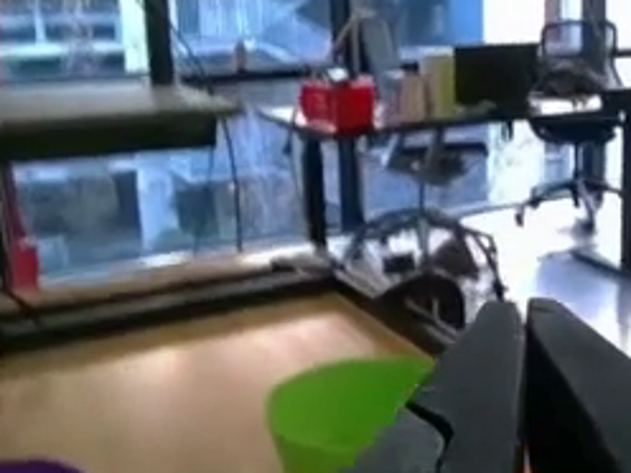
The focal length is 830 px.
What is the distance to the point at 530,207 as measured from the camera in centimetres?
423.2

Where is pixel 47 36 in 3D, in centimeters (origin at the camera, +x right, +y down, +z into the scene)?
(-107.4, -82.1, 352.9)

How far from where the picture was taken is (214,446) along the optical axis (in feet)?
1.828

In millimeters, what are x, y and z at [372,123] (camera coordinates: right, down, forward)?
(188, -356, 2575)

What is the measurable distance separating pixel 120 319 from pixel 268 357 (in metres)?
0.161

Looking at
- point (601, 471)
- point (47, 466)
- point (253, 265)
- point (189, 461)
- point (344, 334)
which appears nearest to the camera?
point (601, 471)

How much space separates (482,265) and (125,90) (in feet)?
5.145

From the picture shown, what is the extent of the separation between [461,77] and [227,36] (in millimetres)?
1406

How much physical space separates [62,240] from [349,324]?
3.038 meters

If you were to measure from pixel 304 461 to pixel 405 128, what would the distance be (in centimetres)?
219.9

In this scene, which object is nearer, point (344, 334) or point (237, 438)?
point (237, 438)

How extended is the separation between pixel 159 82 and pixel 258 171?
6.442 ft

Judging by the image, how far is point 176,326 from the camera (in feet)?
2.557

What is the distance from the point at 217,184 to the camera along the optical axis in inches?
146.41

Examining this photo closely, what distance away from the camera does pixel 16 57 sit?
11.577 ft

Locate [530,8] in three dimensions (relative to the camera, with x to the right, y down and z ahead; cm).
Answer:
(115.0, -121.6, 422.4)

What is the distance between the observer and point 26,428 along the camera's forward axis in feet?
1.977

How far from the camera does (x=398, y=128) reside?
2573 millimetres

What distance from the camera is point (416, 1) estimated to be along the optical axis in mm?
3994

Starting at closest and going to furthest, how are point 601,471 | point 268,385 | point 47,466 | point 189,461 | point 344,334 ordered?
point 601,471
point 47,466
point 189,461
point 268,385
point 344,334

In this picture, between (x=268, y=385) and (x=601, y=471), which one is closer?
(x=601, y=471)

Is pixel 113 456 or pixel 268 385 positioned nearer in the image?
pixel 113 456

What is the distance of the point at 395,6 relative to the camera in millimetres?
3963
